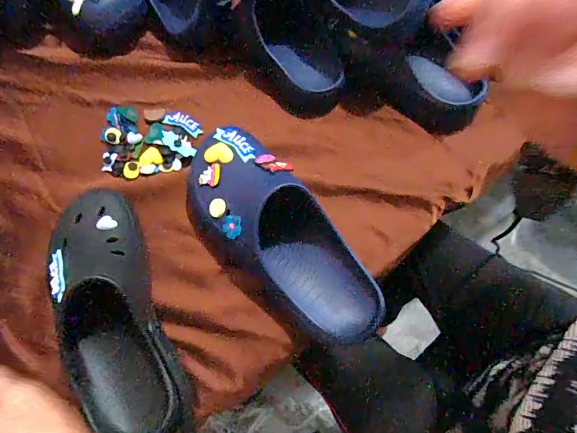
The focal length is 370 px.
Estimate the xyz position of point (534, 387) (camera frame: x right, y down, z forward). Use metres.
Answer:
(0.162, 0.113, 0.241)

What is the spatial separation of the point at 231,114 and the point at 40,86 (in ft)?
0.965

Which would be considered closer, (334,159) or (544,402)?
(544,402)

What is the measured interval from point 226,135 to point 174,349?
0.814ft

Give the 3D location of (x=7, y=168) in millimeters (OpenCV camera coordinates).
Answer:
(-376, -63, 498)

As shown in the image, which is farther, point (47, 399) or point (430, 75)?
point (430, 75)

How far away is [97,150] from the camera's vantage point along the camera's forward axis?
507 millimetres

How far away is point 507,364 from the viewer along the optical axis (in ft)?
1.387

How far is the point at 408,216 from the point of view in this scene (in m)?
0.465

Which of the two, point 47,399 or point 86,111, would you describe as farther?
point 86,111

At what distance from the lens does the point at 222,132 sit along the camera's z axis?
44.4cm

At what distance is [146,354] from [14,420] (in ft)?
0.489

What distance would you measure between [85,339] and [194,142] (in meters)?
0.273

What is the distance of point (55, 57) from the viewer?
57.2 cm

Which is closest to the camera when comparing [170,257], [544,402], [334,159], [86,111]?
[544,402]

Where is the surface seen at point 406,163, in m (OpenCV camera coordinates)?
(0.151, -0.066, 0.482)

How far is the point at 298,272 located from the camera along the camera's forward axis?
0.395 metres

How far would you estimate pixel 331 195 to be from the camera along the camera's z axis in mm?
471

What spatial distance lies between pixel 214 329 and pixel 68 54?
47.4 cm

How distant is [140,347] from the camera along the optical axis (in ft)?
1.281

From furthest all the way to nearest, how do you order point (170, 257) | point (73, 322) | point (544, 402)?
point (170, 257) > point (73, 322) > point (544, 402)

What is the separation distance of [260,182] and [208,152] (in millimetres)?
77

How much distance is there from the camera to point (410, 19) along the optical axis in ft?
1.583
